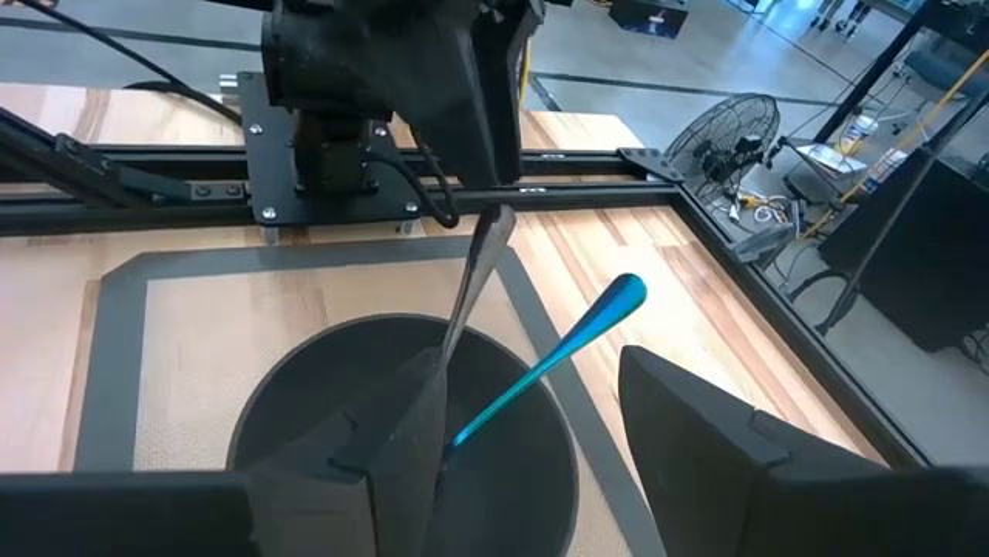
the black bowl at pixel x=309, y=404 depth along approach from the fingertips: 11.1 centimetres
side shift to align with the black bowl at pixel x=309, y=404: 9.9 centimetres left
